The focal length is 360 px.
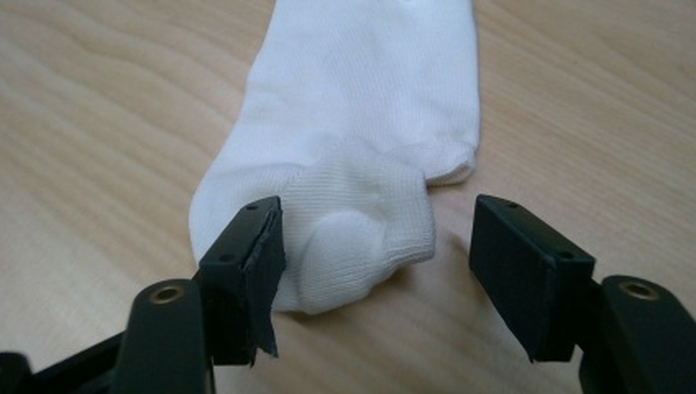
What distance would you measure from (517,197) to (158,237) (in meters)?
0.119

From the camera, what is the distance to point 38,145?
5.17 inches

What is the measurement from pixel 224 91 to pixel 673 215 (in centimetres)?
16.5

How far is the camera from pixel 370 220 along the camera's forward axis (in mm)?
91

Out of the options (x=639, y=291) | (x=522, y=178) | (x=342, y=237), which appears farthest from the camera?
(x=522, y=178)

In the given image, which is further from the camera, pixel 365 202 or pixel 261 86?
pixel 261 86

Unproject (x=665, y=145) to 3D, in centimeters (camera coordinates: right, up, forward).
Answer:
(11.4, 1.8, 12.7)

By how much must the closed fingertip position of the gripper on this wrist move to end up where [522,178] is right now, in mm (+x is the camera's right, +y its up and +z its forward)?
(51, 13, 10)

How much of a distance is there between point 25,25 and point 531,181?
22.3cm

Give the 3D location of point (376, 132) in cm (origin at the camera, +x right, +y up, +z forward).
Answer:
(0.9, 2.0, 11.1)

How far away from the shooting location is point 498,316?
0.103 metres

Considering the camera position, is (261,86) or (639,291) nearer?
(639,291)

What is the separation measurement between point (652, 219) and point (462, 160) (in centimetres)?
6.4

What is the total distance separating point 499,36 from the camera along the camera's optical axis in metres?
0.152

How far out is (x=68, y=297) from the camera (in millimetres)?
107

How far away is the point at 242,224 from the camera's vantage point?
0.254ft

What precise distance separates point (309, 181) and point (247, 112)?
51mm

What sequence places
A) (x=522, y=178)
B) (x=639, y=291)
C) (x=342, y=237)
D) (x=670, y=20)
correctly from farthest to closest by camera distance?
1. (x=670, y=20)
2. (x=522, y=178)
3. (x=342, y=237)
4. (x=639, y=291)

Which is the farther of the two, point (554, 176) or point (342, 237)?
point (554, 176)

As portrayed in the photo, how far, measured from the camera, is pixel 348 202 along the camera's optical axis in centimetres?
9.4

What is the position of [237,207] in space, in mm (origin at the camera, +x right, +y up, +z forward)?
(-30, -3, 98)

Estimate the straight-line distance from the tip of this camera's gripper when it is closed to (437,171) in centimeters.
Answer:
2.6

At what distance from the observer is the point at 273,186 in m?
0.099

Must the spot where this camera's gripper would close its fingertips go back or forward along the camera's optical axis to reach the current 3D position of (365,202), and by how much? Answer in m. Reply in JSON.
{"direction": "back", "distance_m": 0.019}

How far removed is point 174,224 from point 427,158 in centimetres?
8.6

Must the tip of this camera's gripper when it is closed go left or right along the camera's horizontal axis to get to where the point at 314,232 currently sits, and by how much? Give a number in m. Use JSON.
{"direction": "left", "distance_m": 0.017}

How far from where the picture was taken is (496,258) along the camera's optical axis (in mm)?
81
